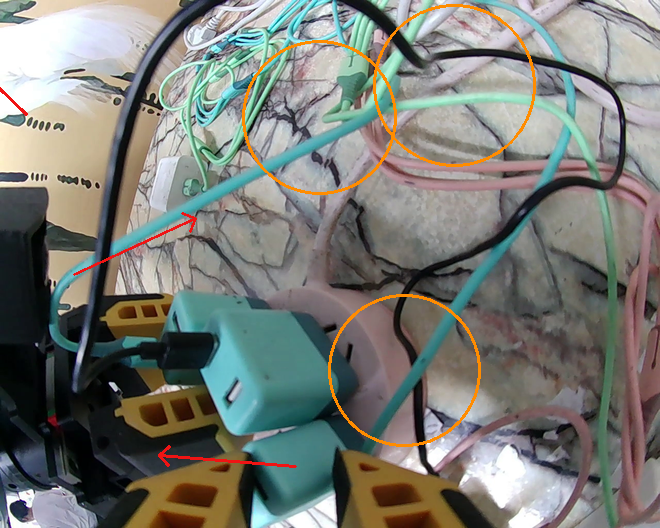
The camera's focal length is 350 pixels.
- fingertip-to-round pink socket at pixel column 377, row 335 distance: 50 millimetres
